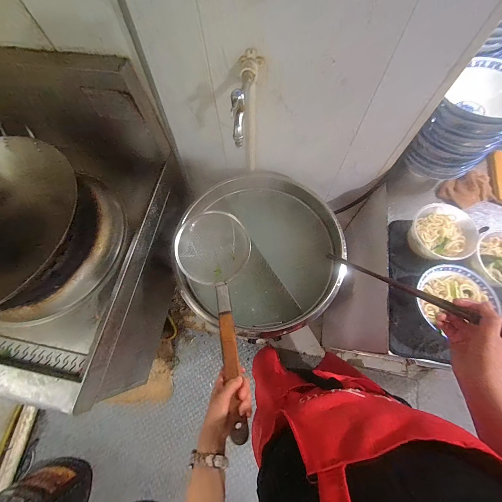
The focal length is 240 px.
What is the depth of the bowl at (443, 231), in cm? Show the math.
Endpoints: (407, 233), (479, 233)
True span ≈ 21.0 cm
Span in pixels = 479 − 407 = 72 px
Distance = focal length × true span / span in pixels = 240 × 21.0 / 72 = 70.0 cm
